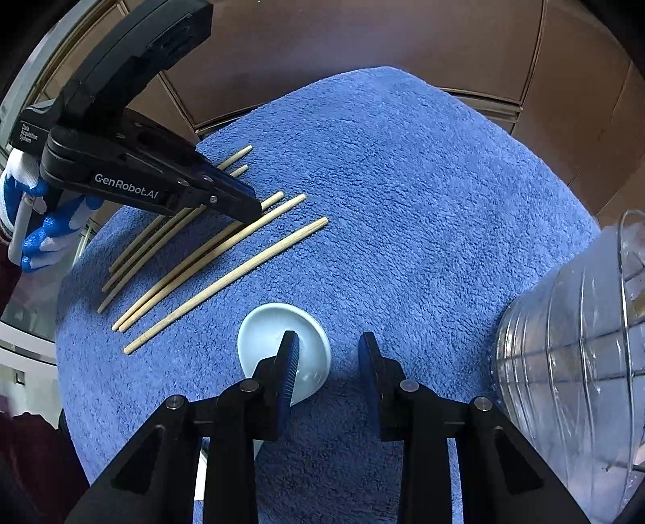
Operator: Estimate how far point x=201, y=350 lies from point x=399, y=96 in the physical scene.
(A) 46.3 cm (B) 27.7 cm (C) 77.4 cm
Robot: (B) 27.7 cm
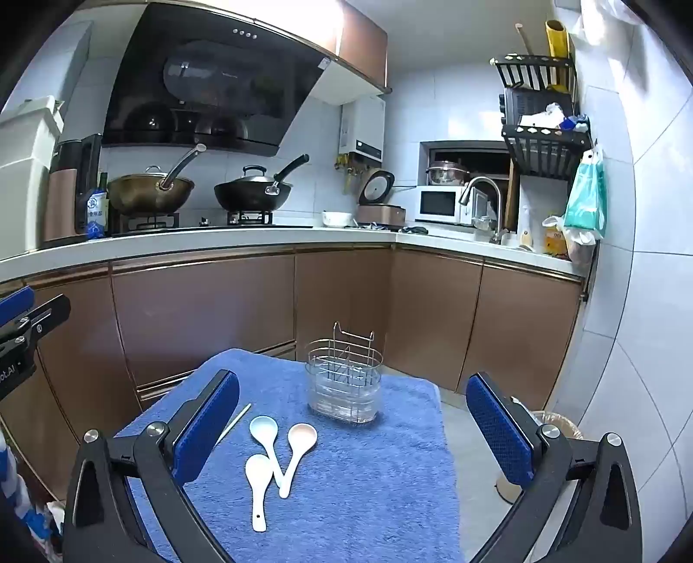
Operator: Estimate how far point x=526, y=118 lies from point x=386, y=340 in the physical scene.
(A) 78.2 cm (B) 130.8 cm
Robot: (B) 130.8 cm
